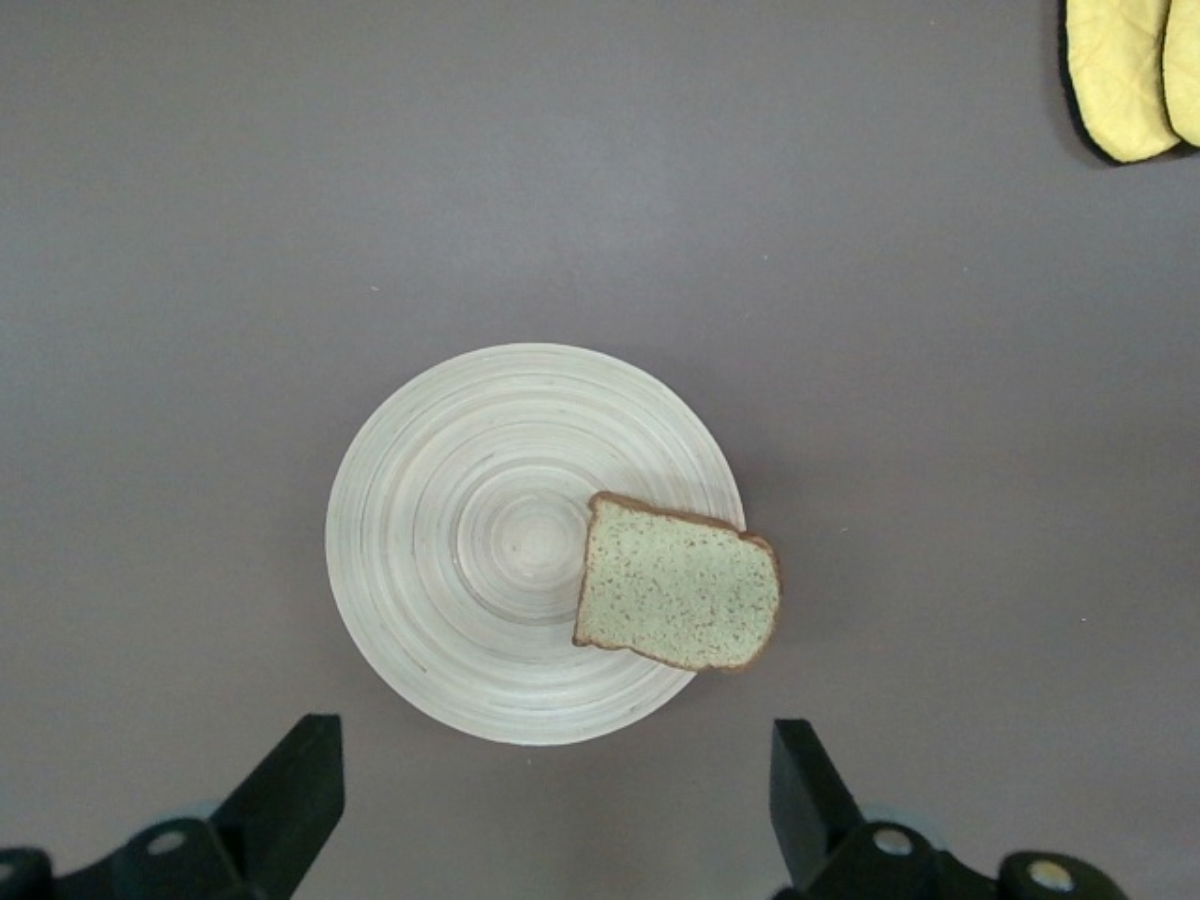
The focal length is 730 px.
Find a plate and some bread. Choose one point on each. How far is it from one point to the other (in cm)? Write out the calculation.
Plate: pixel (456, 525), depth ≈ 54.1 cm
Bread: pixel (681, 589), depth ≈ 51.1 cm
Gap across the image ≈ 16.9 cm
Depth gap = 54.1 - 51.1 = 3.0 cm
Distance = √(gap across the image² + depth gap²) = √(16.9² + 3.0²) = 17.2 cm
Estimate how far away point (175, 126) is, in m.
0.498
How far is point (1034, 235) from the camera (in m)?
0.517
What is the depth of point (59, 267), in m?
0.513
